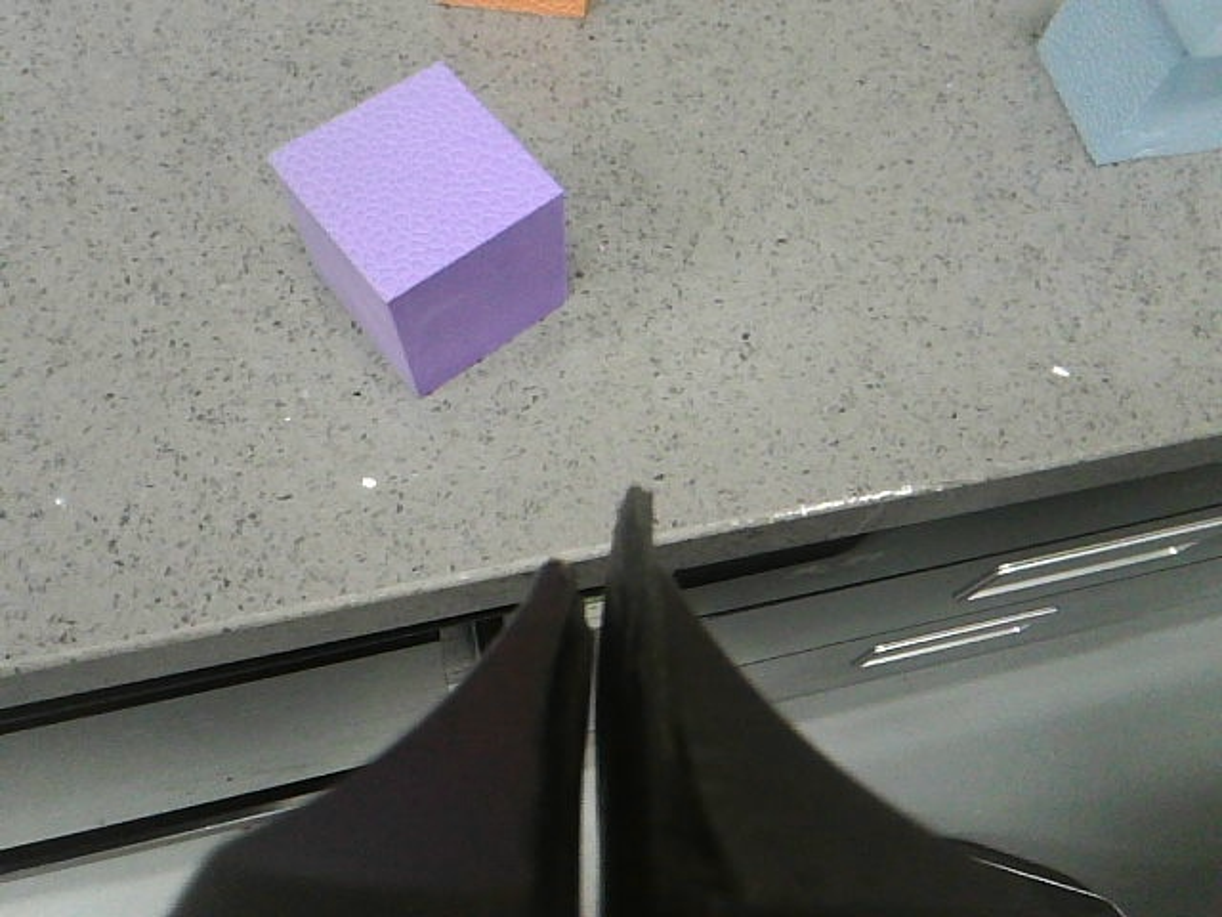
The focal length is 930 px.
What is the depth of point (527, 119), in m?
0.346
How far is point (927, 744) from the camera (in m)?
1.118
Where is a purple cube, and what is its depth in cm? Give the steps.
Location: (430, 220)
Opposite edges: (357, 106), (511, 337)
Size in the image = √((511 − 357)² + (337 − 106)²) = 278 px
Physical size ≈ 8.1 cm
Depth = focal length × physical size ÷ size in the image = 930 × 8.1 ÷ 278 = 27.1 cm
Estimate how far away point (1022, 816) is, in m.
1.091
